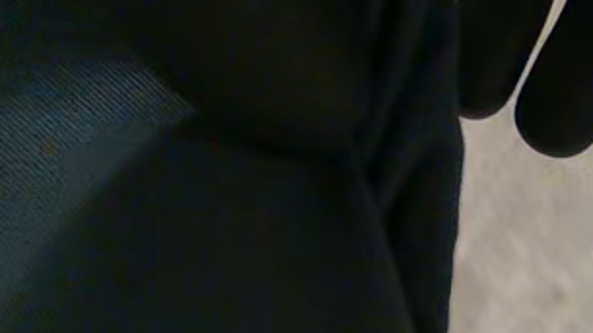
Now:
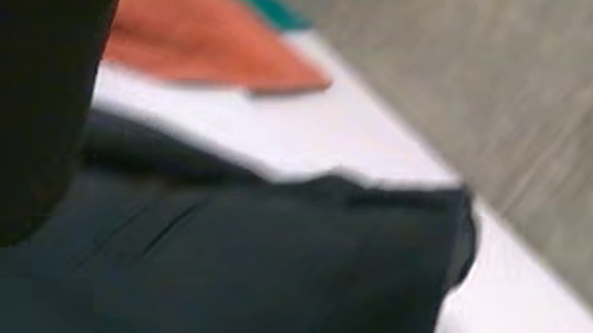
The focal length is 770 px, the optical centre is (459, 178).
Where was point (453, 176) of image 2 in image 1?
hidden
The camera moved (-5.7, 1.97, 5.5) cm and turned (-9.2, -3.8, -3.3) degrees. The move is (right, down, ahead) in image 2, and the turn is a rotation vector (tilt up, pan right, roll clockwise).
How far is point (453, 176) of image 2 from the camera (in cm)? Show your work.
Same point in image 1: hidden, so can't triangulate
Depth ≈ 68.6 cm
